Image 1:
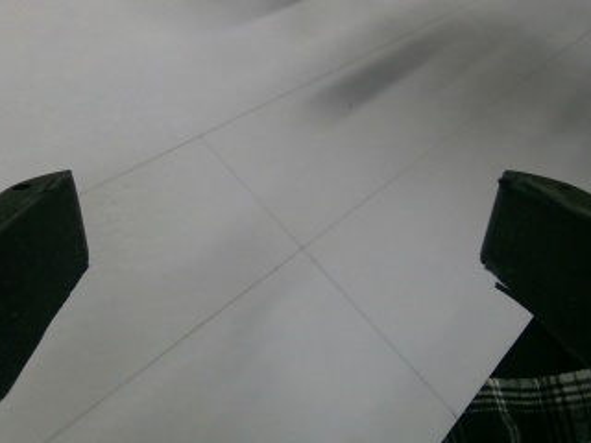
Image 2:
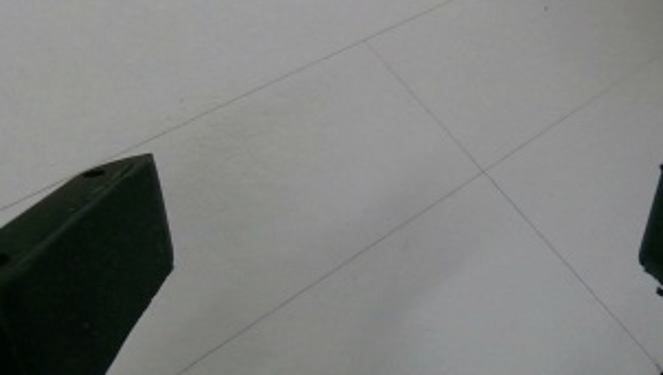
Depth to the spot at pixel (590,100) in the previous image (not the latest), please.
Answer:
Roughly 14.2 inches.
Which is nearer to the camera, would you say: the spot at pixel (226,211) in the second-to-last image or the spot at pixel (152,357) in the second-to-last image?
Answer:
The spot at pixel (152,357) in the second-to-last image.
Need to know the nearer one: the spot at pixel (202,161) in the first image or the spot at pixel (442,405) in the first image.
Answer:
The spot at pixel (442,405) in the first image.
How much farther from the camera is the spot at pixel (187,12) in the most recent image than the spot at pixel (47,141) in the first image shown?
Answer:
1.7 inches.
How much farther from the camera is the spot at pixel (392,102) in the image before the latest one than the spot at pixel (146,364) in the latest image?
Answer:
5.0 inches.
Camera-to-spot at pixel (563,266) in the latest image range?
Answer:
Roughly 7.6 inches.
